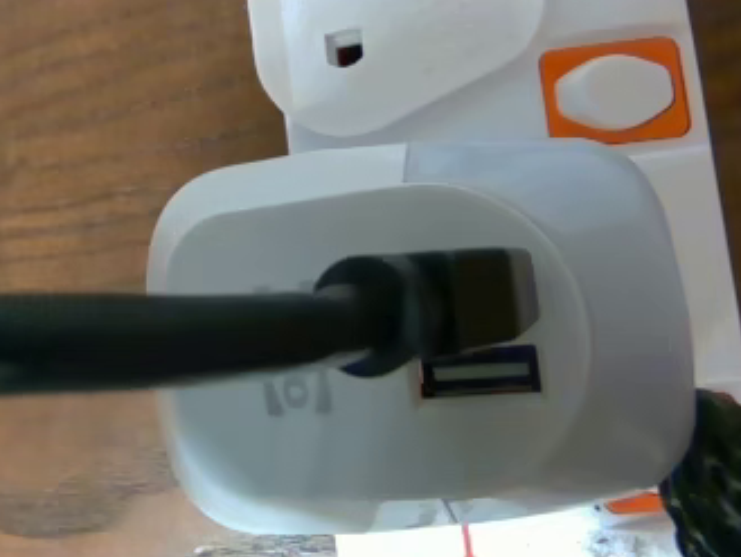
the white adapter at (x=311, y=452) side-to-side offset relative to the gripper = right 0.5 centimeters
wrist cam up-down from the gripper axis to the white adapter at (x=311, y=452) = up 0.9 centimeters
